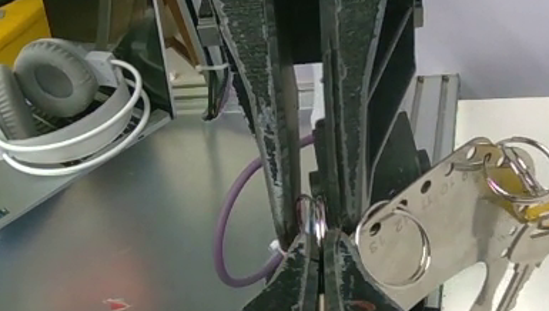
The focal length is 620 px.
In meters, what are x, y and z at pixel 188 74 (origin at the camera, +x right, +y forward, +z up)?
(-0.102, 0.768, 0.098)

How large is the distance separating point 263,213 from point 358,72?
1.483 feet

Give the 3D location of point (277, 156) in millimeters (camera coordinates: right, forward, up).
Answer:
(1, 166, 0)

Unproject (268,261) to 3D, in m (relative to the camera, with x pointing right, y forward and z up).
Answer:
(-0.004, 0.543, -0.094)

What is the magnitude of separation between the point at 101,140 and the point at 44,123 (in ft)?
0.54

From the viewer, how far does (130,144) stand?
28.13 inches

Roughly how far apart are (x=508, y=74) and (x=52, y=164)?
0.52 m

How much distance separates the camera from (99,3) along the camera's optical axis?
79.7 cm

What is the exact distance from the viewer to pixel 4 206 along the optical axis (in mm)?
680

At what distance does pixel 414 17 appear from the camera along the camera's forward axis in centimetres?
20.3

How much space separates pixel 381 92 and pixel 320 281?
3.81 inches

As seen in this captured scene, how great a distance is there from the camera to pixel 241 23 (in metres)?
0.16

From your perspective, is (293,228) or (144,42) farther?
(144,42)

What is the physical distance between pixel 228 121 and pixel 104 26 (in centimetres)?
20.8

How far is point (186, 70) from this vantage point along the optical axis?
76.6cm

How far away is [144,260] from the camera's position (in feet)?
1.93

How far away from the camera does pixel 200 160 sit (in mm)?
703

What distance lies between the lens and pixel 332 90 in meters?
0.16

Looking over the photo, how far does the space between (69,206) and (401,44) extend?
57.0 centimetres
